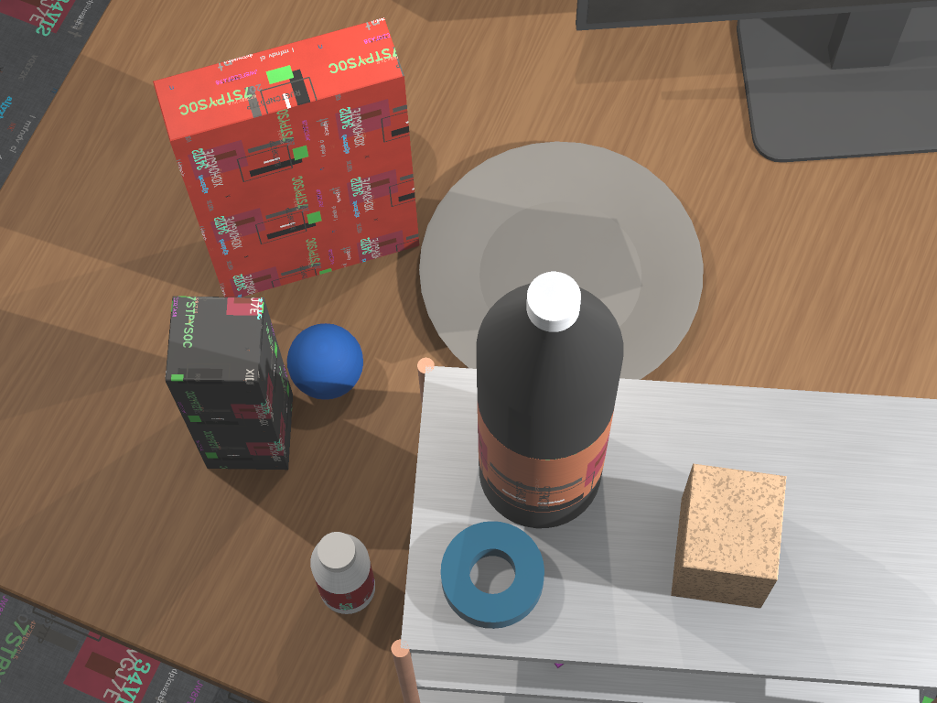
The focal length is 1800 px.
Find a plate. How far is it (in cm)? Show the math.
Location: (570, 232)
Opposite edges: (421, 248), (701, 267)
Apparent size = √((701 - 421)² + (267 - 248)²) = 281 px
True size ≈ 25.4 cm
Depth = focal length × true size / apparent size = 1800 × 25.4 / 281 = 162.7 cm
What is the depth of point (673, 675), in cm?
136.0
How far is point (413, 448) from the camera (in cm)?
158.0
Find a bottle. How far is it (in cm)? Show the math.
Location: (343, 573)
Opposite edges: (315, 579), (370, 565)
Apparent size = √((370 - 315)² + (579 - 565)²) = 57 px
True size ≈ 4.6 cm
Depth = focal length × true size / apparent size = 1800 × 4.6 / 57 = 145.3 cm
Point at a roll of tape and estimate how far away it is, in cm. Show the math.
Location: (503, 547)
Opposite edges: (492, 521), (492, 628)
Apparent size = 628 - 521 = 107 px
True size ≈ 7.5 cm
Depth = focal length × true size / apparent size = 1800 × 7.5 / 107 = 126.2 cm
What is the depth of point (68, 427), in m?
1.59
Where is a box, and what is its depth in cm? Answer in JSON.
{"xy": [230, 382], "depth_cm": 137.2}
